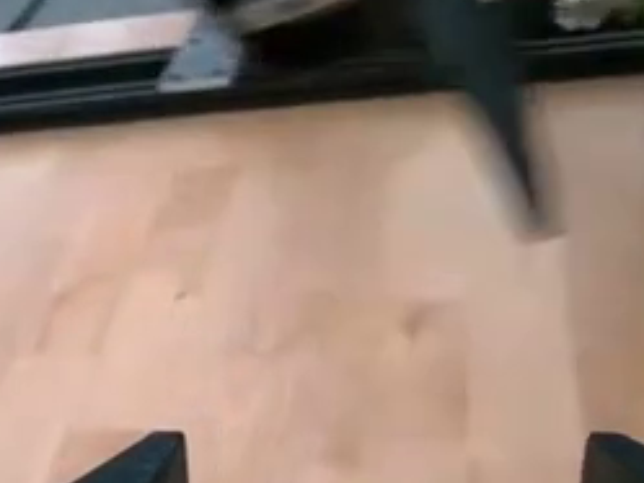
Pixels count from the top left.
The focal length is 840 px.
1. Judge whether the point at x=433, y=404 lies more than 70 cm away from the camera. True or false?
false
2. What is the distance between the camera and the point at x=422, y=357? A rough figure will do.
39 cm
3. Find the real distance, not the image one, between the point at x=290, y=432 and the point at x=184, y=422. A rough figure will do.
5 cm
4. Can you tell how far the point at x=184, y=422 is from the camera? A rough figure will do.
38 cm
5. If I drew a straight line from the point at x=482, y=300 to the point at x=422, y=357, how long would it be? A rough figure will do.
5 cm
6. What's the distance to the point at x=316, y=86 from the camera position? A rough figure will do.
59 cm
